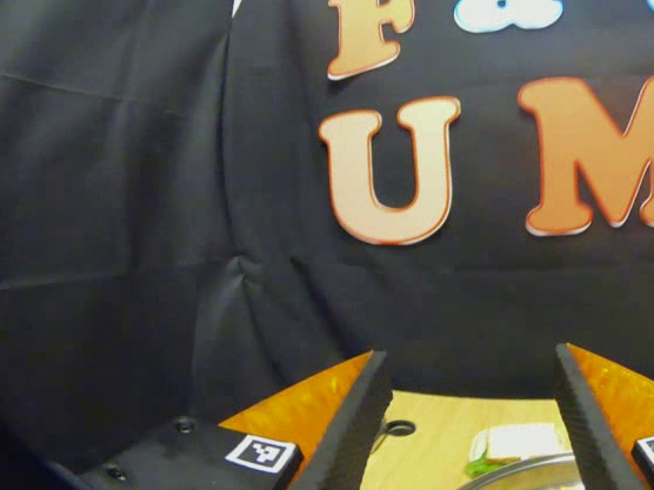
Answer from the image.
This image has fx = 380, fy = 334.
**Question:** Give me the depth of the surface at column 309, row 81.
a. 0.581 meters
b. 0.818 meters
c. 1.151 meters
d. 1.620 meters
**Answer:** b

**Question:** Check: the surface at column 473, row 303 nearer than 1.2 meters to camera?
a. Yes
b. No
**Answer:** a

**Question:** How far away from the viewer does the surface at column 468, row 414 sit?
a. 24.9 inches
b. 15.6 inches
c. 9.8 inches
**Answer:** a

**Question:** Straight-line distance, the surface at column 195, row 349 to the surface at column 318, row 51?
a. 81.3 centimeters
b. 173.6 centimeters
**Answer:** a

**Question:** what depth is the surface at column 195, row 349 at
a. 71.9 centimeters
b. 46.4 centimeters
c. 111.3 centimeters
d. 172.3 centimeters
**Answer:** a

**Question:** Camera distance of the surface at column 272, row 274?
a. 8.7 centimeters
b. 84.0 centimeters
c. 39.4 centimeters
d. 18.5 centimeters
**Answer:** b

